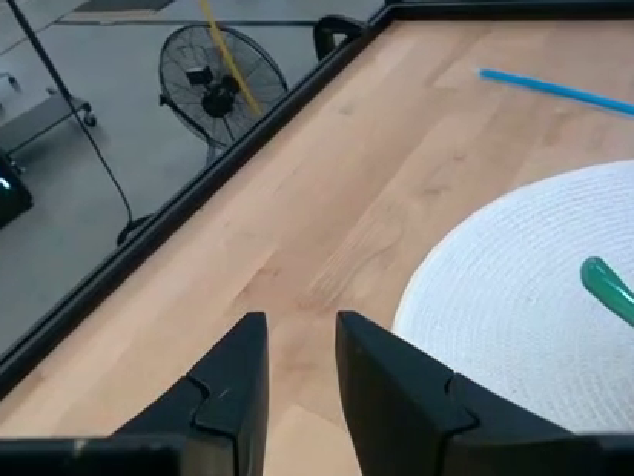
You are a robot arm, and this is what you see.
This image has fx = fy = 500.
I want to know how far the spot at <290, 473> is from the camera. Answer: Estimated at 29 centimetres.
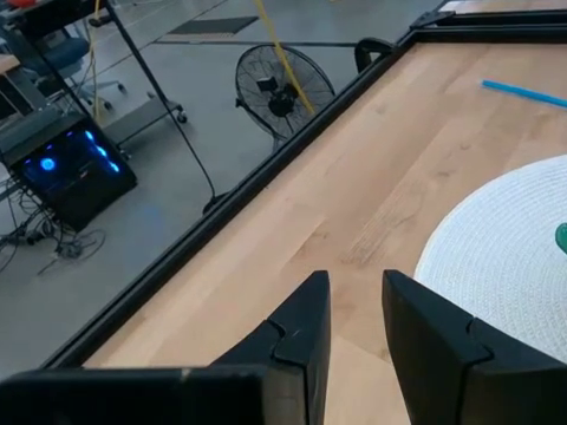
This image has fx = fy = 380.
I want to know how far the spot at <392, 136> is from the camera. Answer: Estimated at 49 centimetres.
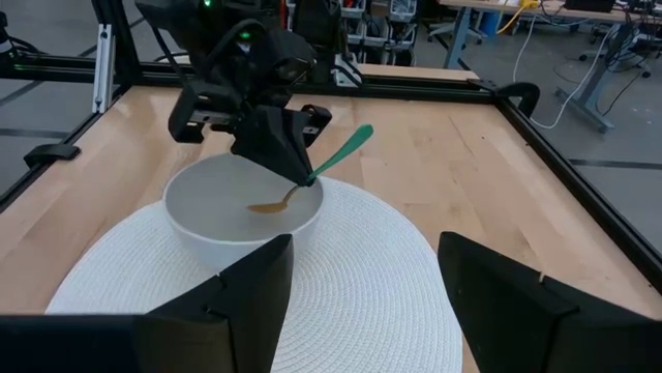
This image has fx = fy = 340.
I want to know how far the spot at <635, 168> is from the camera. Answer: Estimated at 203 centimetres.
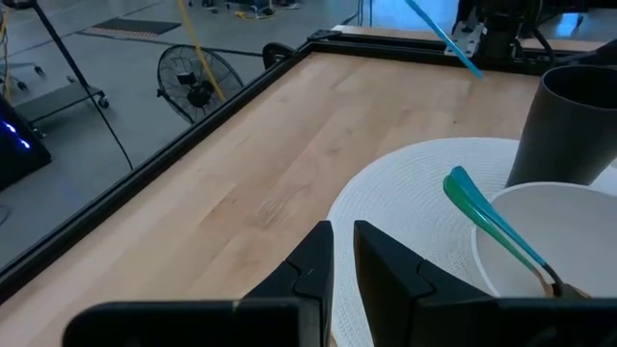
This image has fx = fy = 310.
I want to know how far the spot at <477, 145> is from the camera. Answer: Estimated at 40 centimetres.
